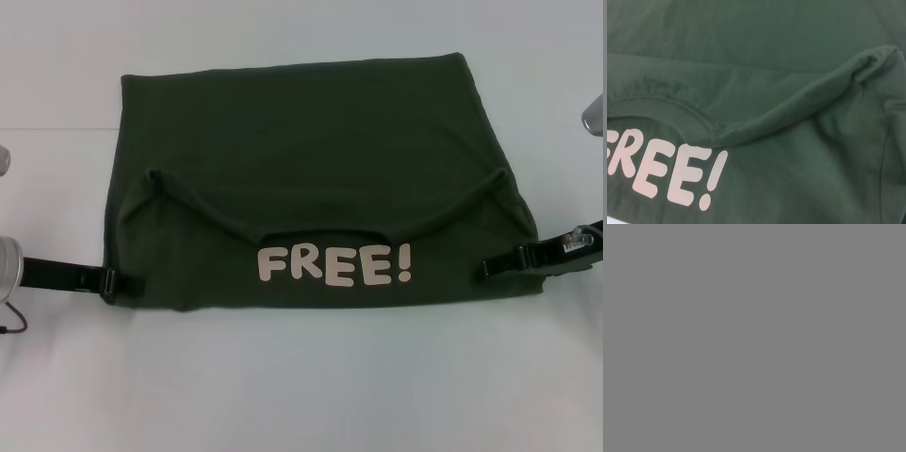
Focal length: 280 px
Input: I want to know how far the lettering located at (674, 175) is from the camera. (Unit: mm) No need to be exact. Leave out the unit.
Output: 259
Input: Which is at less depth: point (703, 125) or point (838, 90)?
Output: point (838, 90)
Input: Tell me the distance between the lettering located at (674, 175) and point (703, 125). (Unit: mm) No need to be exact. Leave out the unit.
Output: 52
Input: Quick one: depth of point (711, 93), in mm? No need to be exact. Leave out the unit.
Output: 282
